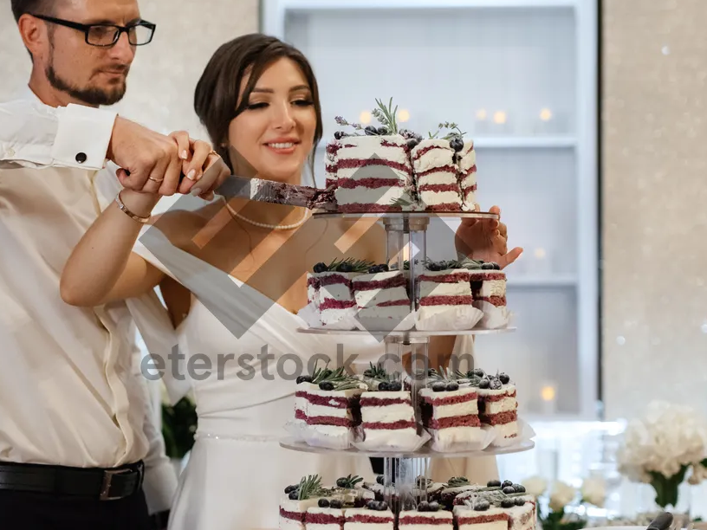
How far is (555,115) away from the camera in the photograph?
3718mm

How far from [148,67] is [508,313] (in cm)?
223

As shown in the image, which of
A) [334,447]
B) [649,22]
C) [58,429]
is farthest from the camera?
[649,22]

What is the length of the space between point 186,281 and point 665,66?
203 centimetres

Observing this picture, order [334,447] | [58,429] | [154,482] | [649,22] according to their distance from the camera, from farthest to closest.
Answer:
[649,22], [154,482], [58,429], [334,447]

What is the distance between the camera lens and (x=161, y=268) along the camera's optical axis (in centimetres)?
224

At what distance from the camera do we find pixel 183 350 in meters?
2.34

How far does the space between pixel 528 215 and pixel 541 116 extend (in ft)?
1.09

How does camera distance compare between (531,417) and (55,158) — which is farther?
(531,417)

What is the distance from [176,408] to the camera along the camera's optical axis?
295 cm

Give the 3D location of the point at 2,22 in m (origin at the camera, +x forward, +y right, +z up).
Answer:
(3.68, -1.20, 0.83)

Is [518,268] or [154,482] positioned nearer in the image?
[154,482]

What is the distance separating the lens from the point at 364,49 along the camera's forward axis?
148 inches

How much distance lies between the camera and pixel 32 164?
71.0 inches

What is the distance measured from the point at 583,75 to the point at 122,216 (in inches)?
83.5

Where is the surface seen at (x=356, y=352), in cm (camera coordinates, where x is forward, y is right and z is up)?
(225, 1, -18)

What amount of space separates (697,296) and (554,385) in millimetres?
548

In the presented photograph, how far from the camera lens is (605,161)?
3638 millimetres

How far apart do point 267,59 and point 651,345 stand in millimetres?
1863

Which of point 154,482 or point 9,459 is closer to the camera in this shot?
point 9,459

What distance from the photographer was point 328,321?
1.81m

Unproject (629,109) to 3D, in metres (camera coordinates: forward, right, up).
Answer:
(3.63, 0.90, 0.51)

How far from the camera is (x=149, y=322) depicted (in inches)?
89.5
